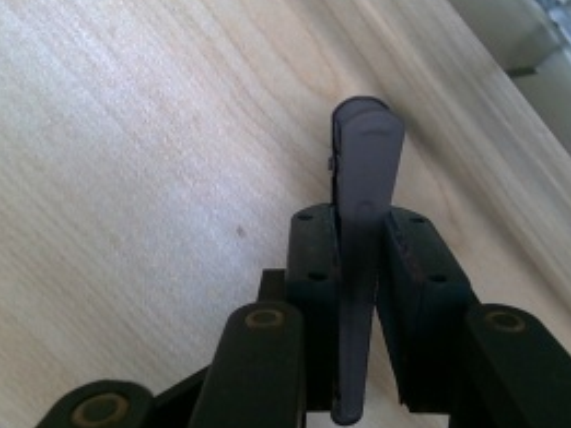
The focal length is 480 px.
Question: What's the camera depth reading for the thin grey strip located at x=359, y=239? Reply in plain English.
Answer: 9.5 centimetres from the camera.

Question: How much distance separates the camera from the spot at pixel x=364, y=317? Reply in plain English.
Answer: Depth: 9.9 centimetres.

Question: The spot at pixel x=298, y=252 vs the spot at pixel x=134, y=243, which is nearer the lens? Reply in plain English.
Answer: The spot at pixel x=298, y=252, it seems.

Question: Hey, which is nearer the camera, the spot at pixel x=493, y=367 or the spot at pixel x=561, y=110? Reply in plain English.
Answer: The spot at pixel x=493, y=367, it seems.

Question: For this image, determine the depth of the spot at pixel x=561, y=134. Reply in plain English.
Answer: Roughly 11.0 centimetres.

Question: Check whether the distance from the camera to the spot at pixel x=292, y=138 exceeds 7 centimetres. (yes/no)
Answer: yes

